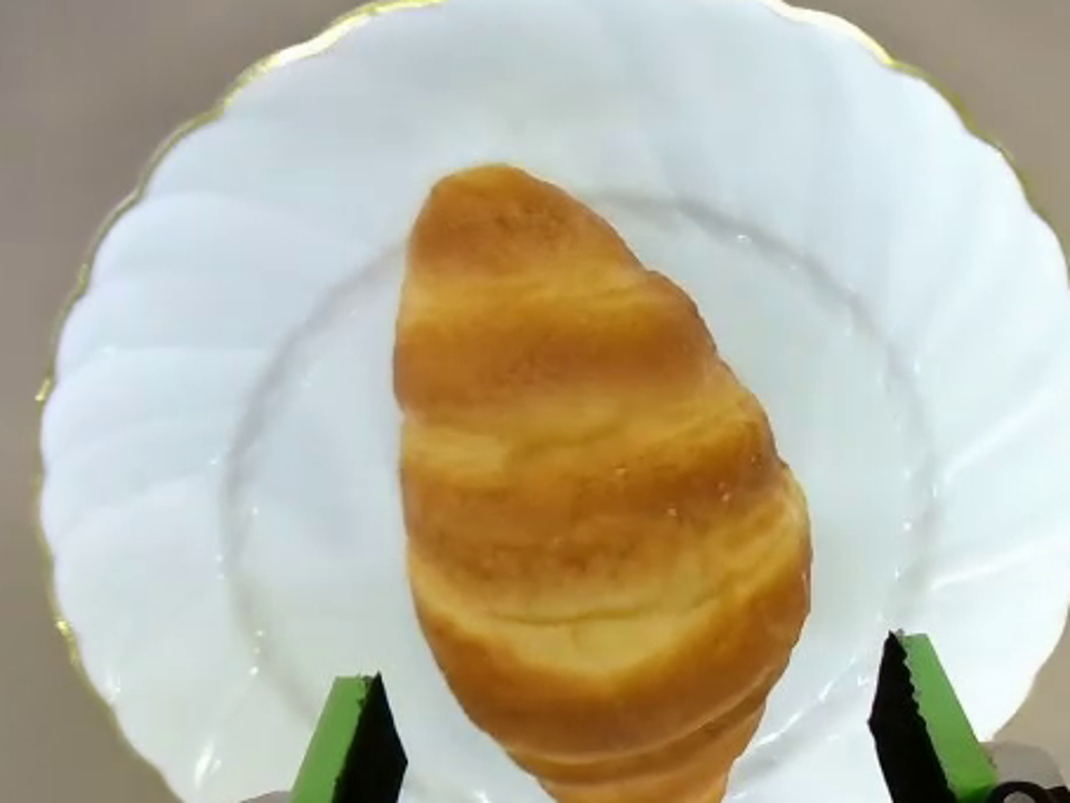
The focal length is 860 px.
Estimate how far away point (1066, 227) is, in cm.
15.5
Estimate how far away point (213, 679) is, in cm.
16.9
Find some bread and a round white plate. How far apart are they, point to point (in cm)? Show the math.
Bread: at (606, 523), depth: about 12.2 cm
Round white plate: at (863, 255), depth: about 14.2 cm
Gap in the image plane: about 6.4 cm
Depth gap = 14.2 - 12.2 = 2.0 cm
Total distance = sqrt(gap in the image plane^2 + depth gap^2) = sqrt(6.4^2 + 2.0^2) = 6.7 cm
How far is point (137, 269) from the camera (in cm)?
13.3
